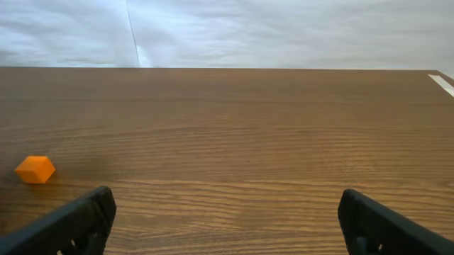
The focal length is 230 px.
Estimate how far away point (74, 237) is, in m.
0.075
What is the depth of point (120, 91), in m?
0.514
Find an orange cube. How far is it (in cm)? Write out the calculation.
Pixel: (35, 169)
Edge pixels: (24, 181), (48, 157)
Apparent size = √((48 - 24)² + (181 - 157)²) = 34 px
Physical size ≈ 4.3 cm
Depth = focal length × physical size / apparent size = 230 × 4.3 / 34 = 29.1 cm
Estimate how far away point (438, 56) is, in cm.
58.8
